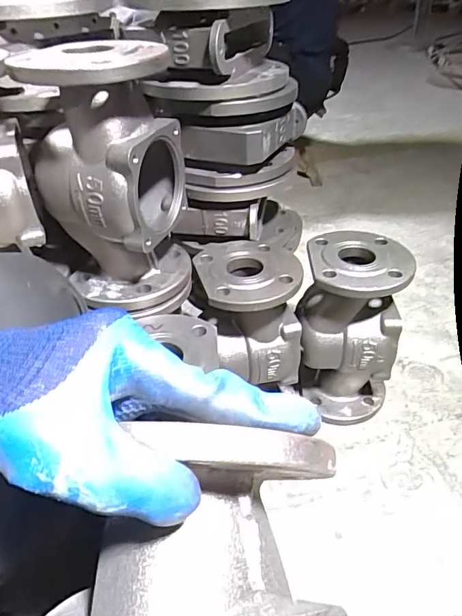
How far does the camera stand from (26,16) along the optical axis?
1.741 ft

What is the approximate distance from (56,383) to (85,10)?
543 millimetres

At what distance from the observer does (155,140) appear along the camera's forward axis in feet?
1.68

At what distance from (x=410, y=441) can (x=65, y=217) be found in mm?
600

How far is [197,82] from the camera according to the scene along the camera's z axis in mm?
595

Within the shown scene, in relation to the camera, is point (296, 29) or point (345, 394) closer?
point (345, 394)

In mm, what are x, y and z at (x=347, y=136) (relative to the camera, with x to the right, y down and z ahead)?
(453, -668, 1839)

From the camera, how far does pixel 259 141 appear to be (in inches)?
25.33

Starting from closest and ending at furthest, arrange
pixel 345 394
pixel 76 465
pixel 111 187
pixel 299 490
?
pixel 76 465 → pixel 111 187 → pixel 299 490 → pixel 345 394

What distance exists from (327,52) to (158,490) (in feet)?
4.18

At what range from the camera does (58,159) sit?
0.51 m

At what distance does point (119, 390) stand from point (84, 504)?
4.7 centimetres

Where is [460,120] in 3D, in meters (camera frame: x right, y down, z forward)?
(0.959, -0.785, 1.972)

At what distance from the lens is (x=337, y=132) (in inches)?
73.55

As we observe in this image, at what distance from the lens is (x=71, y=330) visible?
0.646ft

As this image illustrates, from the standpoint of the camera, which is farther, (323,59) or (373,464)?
(323,59)

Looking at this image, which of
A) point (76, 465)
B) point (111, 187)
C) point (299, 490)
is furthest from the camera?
point (299, 490)

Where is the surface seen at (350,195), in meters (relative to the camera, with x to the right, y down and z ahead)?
(0.351, -0.329, 1.385)

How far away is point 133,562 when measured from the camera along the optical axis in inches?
7.97

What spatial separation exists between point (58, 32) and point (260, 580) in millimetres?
654

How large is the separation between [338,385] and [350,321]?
13.7cm

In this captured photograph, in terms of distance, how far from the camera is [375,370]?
0.72 m

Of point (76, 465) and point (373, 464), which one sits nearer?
point (76, 465)
